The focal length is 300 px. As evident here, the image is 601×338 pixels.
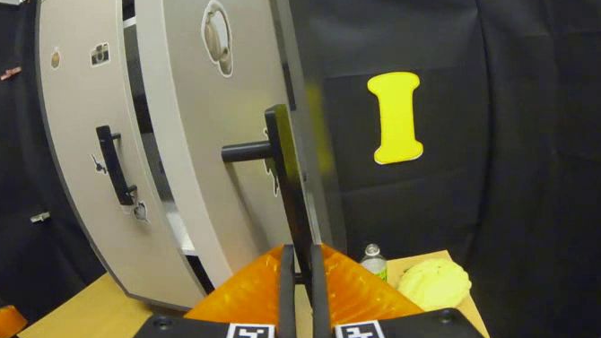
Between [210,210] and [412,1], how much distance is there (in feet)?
2.707

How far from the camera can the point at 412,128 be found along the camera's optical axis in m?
0.756

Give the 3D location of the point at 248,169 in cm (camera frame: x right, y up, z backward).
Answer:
(-3.1, -0.1, -17.1)

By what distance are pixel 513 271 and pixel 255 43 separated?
1144 mm

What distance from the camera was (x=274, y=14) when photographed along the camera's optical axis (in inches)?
10.86

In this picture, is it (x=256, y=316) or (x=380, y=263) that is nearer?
(x=256, y=316)

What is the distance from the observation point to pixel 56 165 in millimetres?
417

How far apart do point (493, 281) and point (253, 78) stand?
1.188 meters

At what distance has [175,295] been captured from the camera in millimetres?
525

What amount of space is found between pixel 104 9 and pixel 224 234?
1.451 ft

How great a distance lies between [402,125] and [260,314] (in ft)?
2.454

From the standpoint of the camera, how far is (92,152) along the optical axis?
38.6 centimetres

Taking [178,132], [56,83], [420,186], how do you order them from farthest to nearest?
[420,186]
[56,83]
[178,132]

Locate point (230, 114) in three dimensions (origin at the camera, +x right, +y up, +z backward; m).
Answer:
(-0.039, 0.033, -0.151)

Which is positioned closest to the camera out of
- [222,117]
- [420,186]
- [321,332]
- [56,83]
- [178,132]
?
[321,332]

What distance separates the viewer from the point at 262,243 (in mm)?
175

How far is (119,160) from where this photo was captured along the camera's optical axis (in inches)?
15.47

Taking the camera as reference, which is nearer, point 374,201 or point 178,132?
point 178,132

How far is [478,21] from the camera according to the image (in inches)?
26.24

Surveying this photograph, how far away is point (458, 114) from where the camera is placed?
756mm

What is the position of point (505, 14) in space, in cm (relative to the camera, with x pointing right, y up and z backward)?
(64.8, 49.7, -59.2)

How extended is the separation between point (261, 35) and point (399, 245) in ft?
2.862

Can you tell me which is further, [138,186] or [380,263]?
[380,263]
